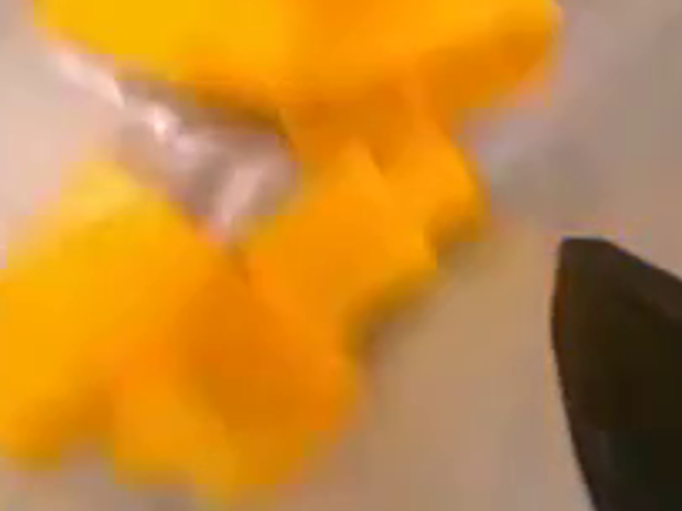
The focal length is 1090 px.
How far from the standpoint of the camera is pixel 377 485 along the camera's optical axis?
28.4cm

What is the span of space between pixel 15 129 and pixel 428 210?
0.109 meters

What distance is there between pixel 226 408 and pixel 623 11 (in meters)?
0.143

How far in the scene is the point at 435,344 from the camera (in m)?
0.285

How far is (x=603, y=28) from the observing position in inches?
11.30

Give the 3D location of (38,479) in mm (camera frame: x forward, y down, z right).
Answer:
(279, 58, -78)

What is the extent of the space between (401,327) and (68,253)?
9.8cm

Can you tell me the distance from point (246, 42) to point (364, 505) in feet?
0.394

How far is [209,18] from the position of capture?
0.243 meters

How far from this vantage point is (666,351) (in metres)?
0.091

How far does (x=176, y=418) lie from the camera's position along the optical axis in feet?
0.760

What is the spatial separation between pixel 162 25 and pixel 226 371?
0.080 m

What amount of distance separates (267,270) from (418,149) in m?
0.046

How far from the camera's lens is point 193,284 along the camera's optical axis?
0.222 m

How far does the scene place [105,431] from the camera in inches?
9.17

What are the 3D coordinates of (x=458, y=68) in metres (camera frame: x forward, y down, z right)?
(0.248, -0.042, 0.025)

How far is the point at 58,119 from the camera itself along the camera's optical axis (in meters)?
0.280

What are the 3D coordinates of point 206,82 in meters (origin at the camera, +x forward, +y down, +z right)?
(0.249, -0.040, -0.031)
